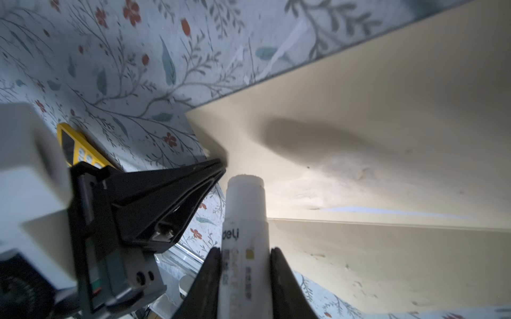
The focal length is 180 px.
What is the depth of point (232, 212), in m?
0.092
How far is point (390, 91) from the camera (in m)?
0.088
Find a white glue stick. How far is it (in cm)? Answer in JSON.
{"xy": [245, 286], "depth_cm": 7.4}
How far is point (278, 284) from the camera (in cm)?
6.9
